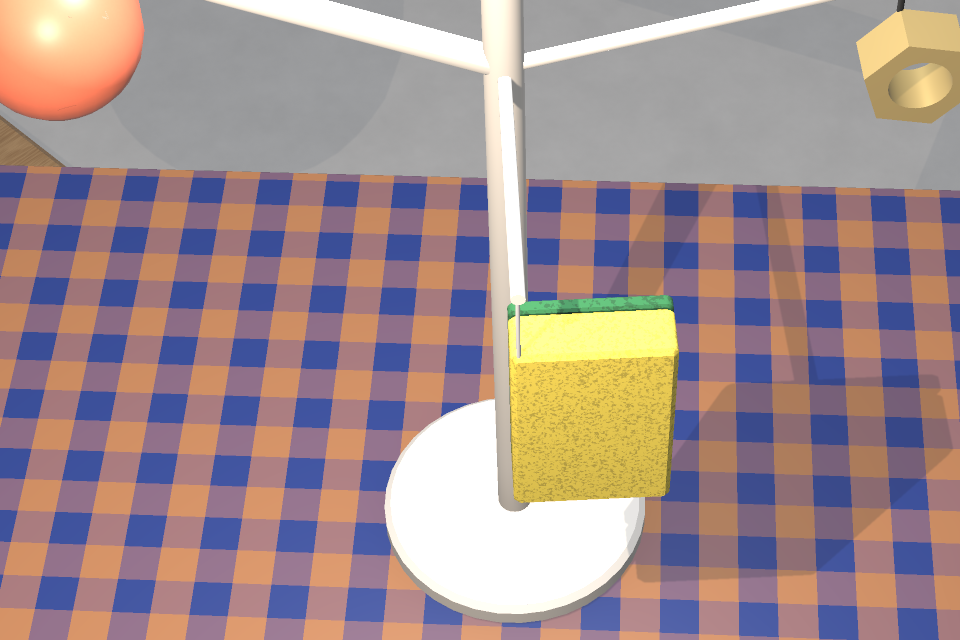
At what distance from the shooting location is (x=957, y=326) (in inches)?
46.01

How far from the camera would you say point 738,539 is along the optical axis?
1.09 metres

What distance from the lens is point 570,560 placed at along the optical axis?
1.07m

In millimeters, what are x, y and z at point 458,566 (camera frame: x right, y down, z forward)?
(-10, 117, 1069)

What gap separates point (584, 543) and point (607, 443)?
0.22 meters

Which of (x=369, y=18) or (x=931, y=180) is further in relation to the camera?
(x=931, y=180)

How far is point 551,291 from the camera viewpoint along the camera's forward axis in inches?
46.86

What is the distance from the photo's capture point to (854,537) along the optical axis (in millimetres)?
1090

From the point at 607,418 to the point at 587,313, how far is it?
0.143ft

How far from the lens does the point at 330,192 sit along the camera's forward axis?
1238 millimetres

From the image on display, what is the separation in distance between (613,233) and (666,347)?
0.40 metres

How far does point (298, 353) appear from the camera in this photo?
46.02 inches

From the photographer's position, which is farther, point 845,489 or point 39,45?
point 845,489

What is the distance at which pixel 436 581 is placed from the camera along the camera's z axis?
1.06 metres

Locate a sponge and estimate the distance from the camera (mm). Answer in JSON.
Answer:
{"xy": [592, 398], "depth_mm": 837}

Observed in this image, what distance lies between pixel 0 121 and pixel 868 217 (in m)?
0.96

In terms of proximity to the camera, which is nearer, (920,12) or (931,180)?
(920,12)

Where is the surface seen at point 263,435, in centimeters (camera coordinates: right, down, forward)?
(-10.9, 5.8, 113.7)
